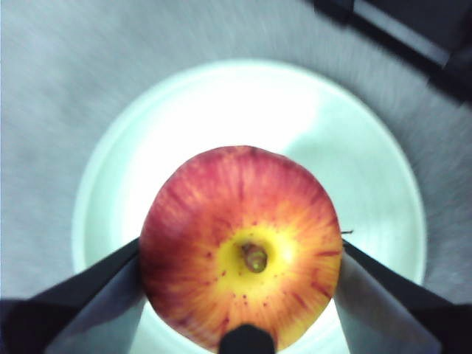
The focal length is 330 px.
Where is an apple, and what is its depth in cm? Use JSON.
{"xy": [241, 243], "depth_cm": 10.1}
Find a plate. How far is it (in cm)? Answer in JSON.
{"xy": [277, 107], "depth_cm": 21.2}
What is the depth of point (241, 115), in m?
0.218
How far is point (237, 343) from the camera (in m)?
0.075
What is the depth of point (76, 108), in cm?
24.7
